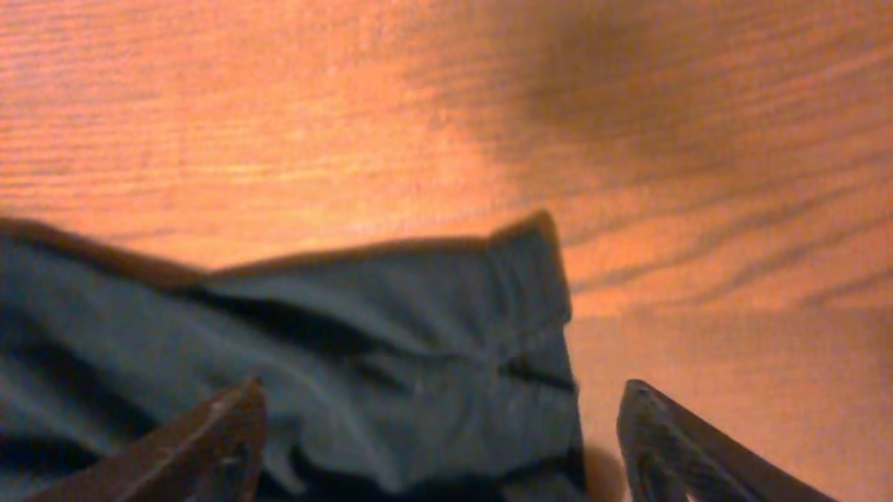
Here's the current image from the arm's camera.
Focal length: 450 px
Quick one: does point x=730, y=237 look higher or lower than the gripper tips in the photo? higher
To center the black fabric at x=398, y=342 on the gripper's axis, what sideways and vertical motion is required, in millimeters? left by 24 millimeters and down by 71 millimeters
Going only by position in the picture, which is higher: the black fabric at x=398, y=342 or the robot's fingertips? the black fabric at x=398, y=342
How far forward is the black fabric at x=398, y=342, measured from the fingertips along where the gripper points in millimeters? approx. 122 millimeters
